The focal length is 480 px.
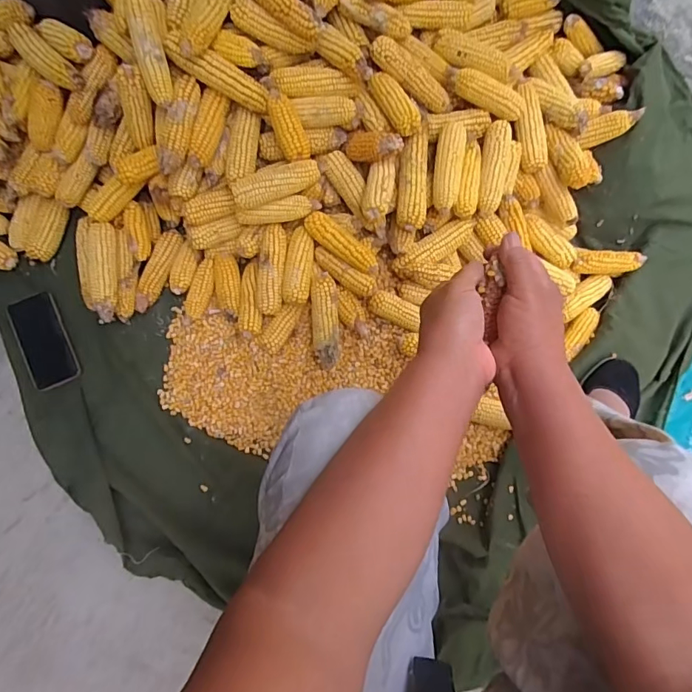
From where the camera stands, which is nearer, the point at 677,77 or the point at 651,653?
the point at 651,653

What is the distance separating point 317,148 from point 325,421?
57.8 cm

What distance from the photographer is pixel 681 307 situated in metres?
0.880

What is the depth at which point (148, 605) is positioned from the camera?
0.754 m

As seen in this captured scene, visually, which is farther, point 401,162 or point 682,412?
point 682,412

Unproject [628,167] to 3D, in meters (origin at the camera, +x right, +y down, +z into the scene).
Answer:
(0.511, -0.323, 0.861)

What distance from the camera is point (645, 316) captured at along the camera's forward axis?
33.85 inches

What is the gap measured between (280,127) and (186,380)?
1.456ft

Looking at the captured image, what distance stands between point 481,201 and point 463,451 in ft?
1.417

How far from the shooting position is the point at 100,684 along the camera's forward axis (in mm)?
706

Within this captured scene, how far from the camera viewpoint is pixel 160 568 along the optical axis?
0.740 metres

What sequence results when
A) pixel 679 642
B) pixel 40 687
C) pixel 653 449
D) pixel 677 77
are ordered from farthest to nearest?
pixel 677 77
pixel 40 687
pixel 653 449
pixel 679 642

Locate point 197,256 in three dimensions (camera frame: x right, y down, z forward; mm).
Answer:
(-265, -160, 853)

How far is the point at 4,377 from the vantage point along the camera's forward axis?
80.9cm

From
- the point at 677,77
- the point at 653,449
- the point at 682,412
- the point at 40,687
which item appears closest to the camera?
the point at 653,449

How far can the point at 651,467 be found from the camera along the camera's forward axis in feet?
1.181

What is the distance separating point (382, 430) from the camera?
13.02 inches

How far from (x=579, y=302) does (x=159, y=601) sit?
0.883 meters

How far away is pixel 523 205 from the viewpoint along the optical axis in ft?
2.827

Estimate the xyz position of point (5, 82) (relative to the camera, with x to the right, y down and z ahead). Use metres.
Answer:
(-0.556, -0.431, 0.778)

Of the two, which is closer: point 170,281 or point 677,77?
point 170,281

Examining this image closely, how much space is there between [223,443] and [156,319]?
0.253 metres

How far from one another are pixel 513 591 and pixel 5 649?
2.552ft
